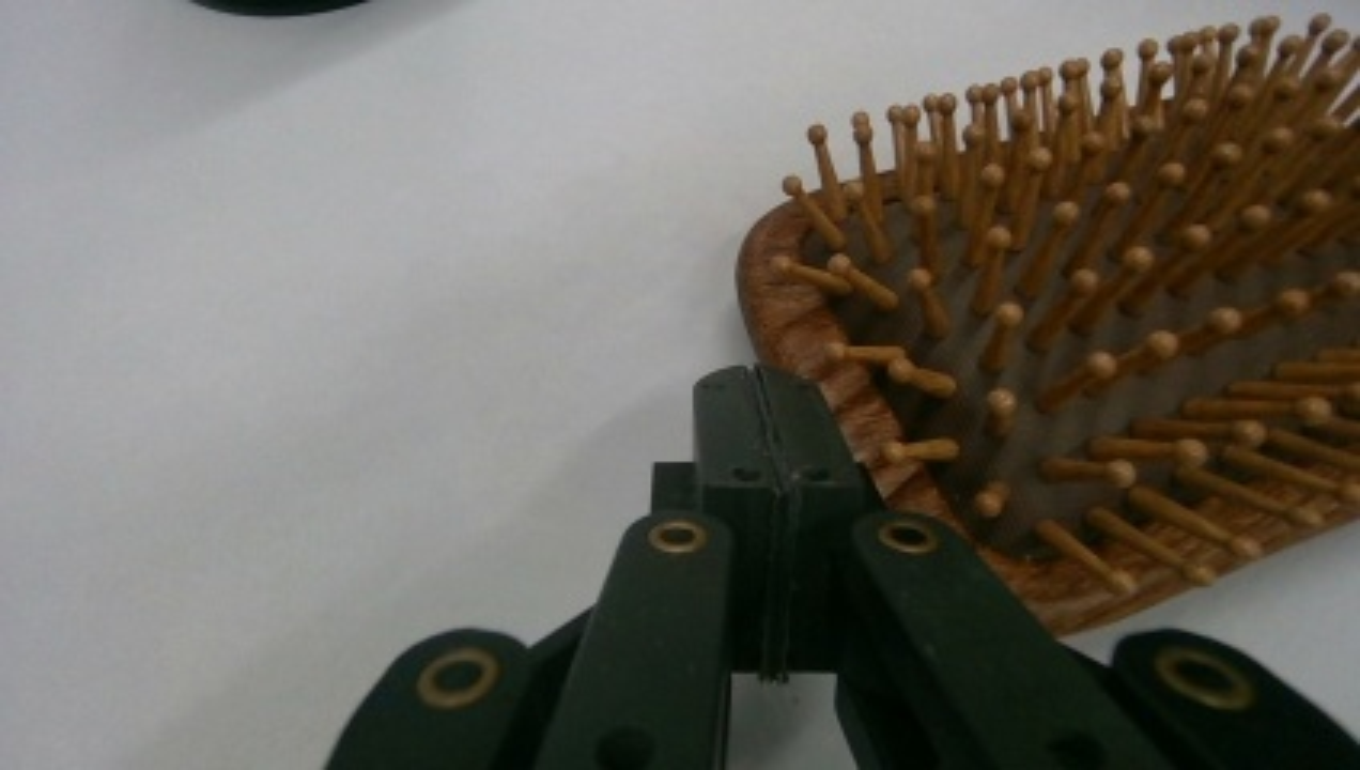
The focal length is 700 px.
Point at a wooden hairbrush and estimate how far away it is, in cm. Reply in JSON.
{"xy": [1060, 296], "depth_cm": 10.3}
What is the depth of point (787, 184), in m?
0.106
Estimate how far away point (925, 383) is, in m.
0.091
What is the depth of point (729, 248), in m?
0.139
